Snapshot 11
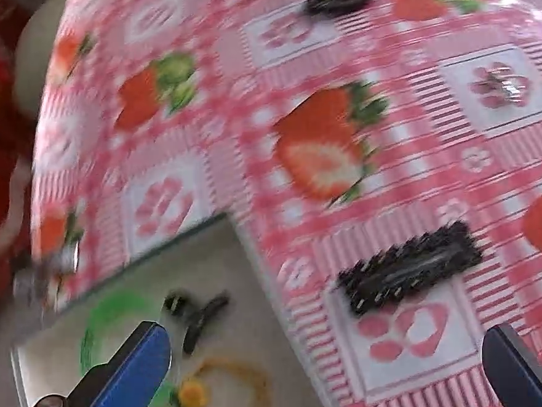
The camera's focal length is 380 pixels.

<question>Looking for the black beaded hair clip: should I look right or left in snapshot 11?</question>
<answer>right</answer>
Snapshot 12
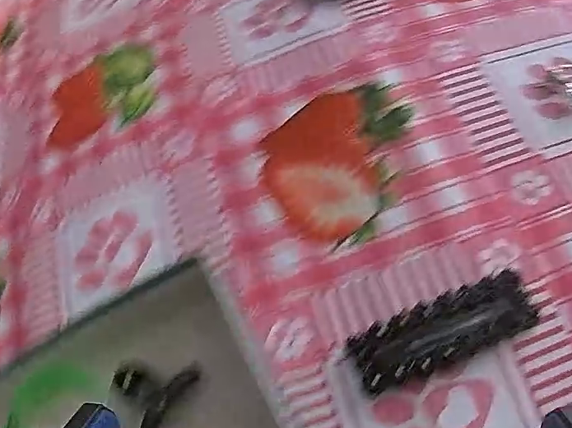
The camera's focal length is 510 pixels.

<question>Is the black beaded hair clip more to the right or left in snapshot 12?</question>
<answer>right</answer>
